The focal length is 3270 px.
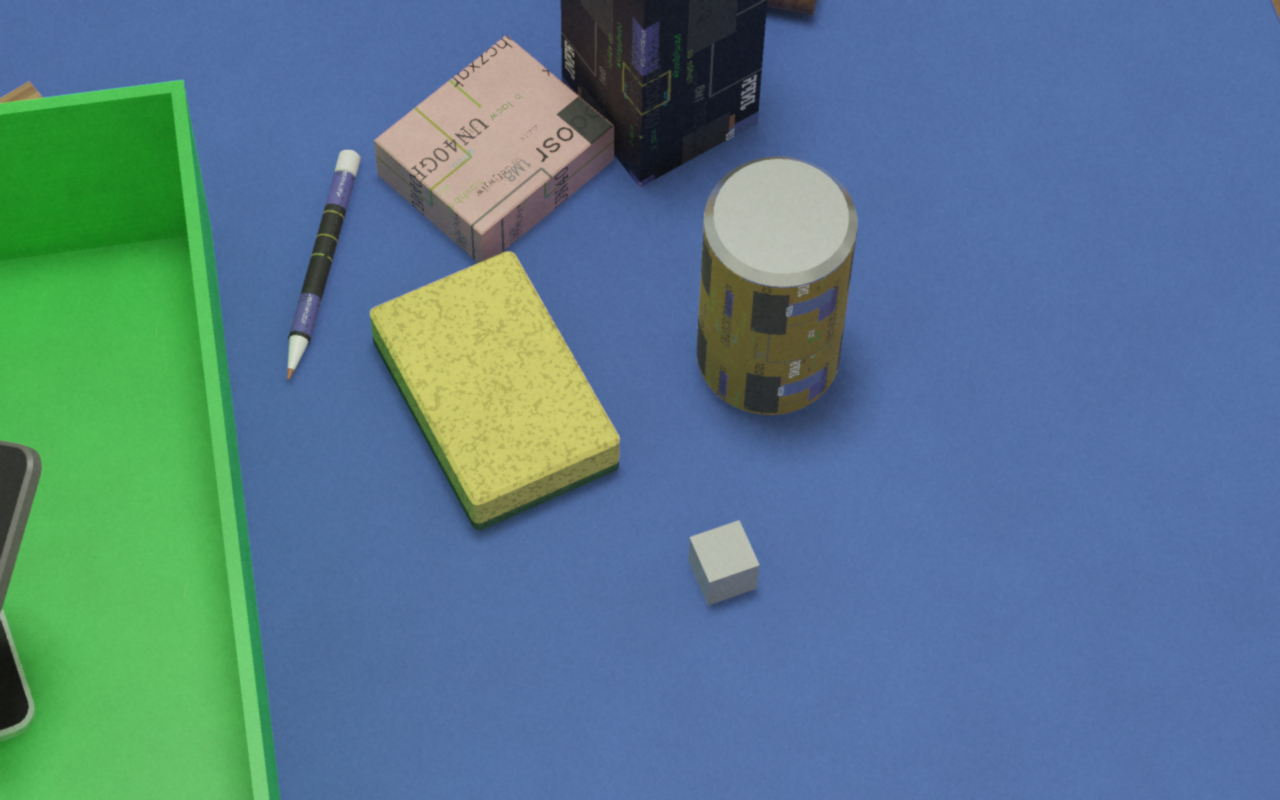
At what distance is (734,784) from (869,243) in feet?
0.924

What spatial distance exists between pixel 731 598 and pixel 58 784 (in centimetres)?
30.3

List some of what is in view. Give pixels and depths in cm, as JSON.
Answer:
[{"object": "pen", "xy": [322, 256], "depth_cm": 151.7}, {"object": "box", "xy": [494, 150], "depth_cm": 152.2}]

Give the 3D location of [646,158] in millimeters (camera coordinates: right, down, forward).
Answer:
(3, -113, 1530)

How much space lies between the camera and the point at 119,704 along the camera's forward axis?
1414mm

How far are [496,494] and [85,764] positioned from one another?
0.697 ft

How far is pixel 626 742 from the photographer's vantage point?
1.412m

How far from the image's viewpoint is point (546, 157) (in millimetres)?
1521

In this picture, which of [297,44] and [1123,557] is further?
[297,44]

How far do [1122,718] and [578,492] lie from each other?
0.857 ft

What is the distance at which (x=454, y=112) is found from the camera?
1.532 m

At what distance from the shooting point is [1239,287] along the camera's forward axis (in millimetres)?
1527

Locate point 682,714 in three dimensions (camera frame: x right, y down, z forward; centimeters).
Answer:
(1.8, 13.7, 141.8)

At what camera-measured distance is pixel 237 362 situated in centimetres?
150.1

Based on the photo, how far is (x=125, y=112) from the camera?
1435 millimetres

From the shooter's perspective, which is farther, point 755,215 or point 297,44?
point 297,44

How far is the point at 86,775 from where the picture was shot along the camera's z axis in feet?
4.585

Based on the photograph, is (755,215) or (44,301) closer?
(755,215)
